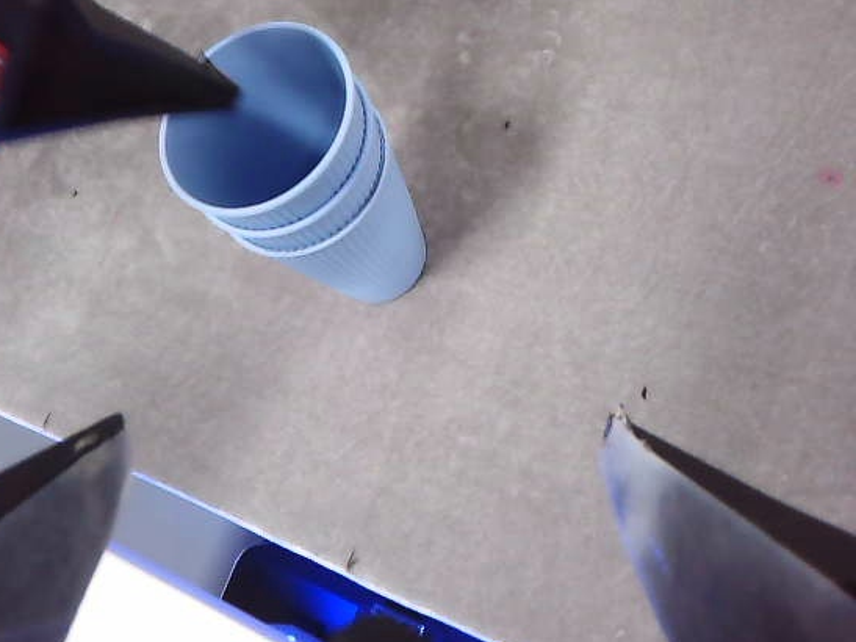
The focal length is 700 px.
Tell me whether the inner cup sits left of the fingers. Yes.
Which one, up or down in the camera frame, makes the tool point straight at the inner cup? Up.
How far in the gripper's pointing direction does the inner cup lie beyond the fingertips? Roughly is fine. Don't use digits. Nineteen centimetres.
